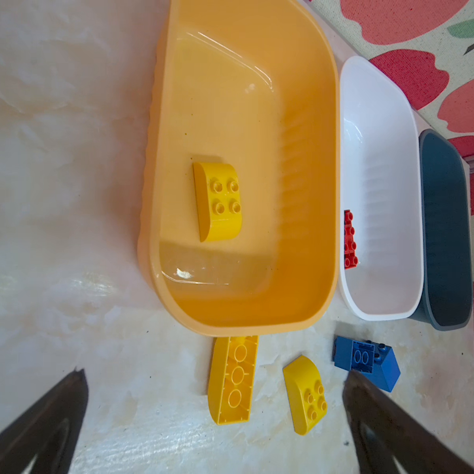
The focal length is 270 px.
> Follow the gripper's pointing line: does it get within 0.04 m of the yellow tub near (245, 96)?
No.
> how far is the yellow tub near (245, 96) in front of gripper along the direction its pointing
229 mm.
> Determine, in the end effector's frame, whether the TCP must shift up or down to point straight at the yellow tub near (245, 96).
Up.
